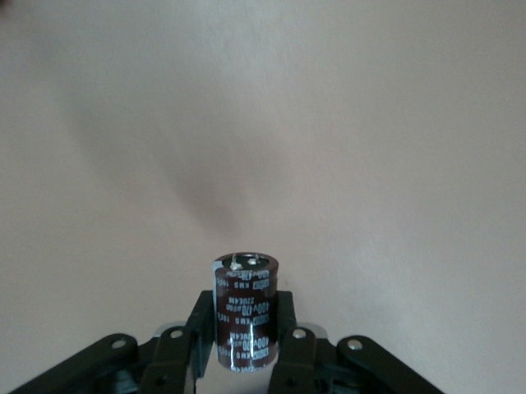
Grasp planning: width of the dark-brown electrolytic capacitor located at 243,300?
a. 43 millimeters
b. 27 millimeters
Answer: b
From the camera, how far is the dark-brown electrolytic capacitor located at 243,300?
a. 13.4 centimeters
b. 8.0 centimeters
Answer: a
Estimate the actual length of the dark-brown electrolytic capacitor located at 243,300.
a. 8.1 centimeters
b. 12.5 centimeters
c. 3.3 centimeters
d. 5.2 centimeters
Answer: d
